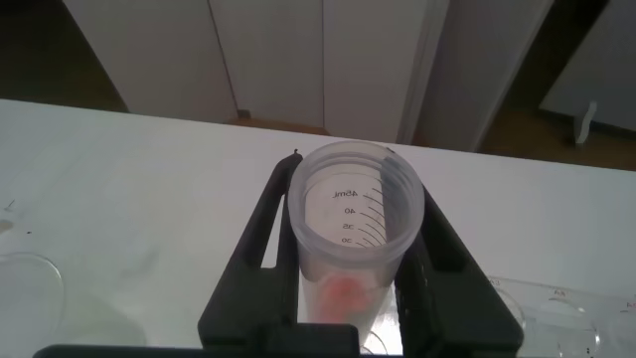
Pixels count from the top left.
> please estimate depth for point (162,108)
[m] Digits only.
1.265
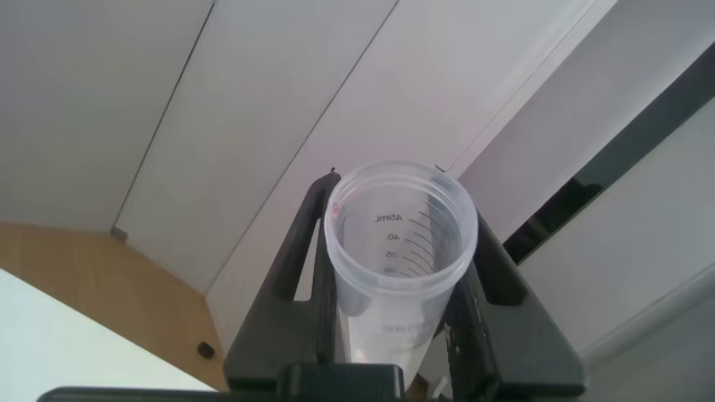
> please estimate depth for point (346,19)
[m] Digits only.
0.915
